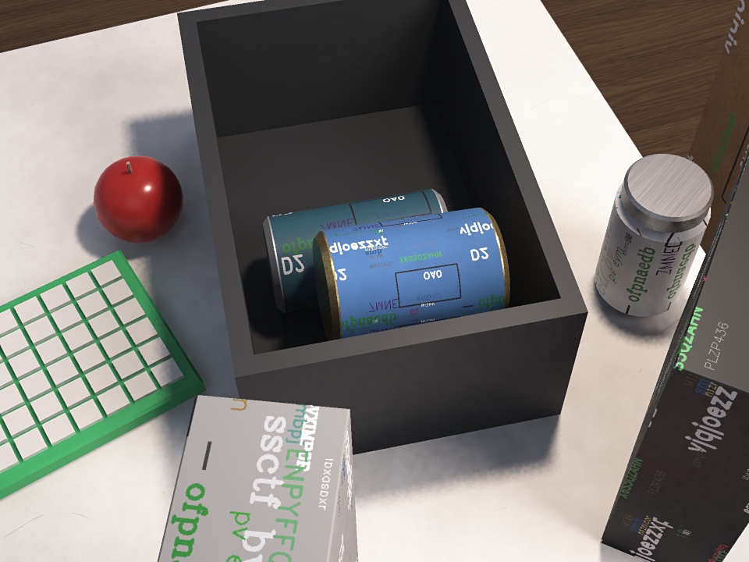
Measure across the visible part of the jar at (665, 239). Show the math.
True size: about 5.9 cm
Edge pixels: (609, 218), (697, 252)
Size in pixels = sqrt((697 - 609)^2 + (252 - 218)^2) = 94 px
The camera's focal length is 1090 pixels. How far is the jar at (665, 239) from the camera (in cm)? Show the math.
Distance = focal length * true size / size in pixels = 1090 * 5.9 / 94 = 68.4 cm
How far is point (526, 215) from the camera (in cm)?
66.1
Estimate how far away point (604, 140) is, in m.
0.849
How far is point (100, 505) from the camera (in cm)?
67.6
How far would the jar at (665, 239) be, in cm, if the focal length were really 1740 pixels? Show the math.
Distance = focal length * true size / size in pixels = 1740 * 5.9 / 94 = 109.2 cm
